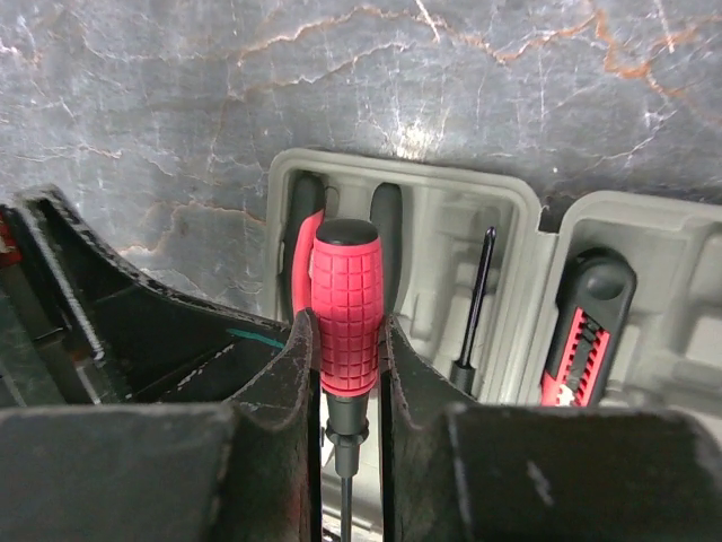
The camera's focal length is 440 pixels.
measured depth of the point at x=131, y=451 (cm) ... 3.3
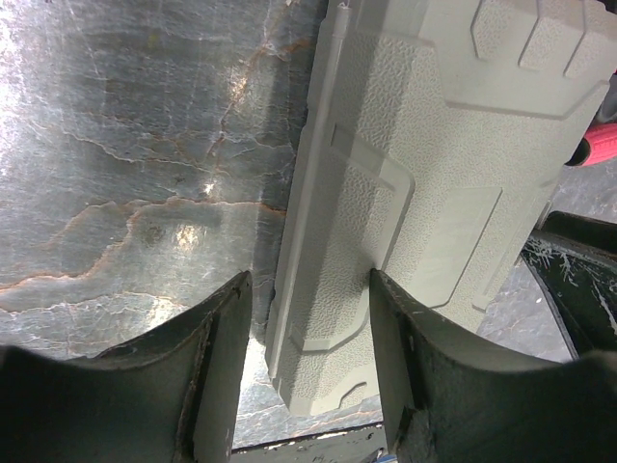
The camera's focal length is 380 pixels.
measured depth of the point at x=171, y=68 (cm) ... 12.2
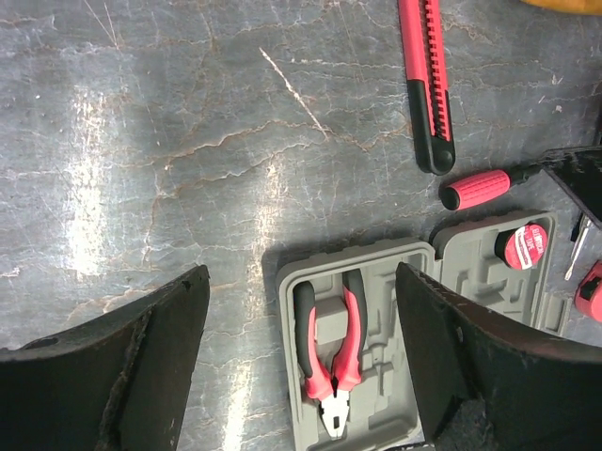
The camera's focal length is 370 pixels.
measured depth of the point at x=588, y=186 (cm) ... 24.9
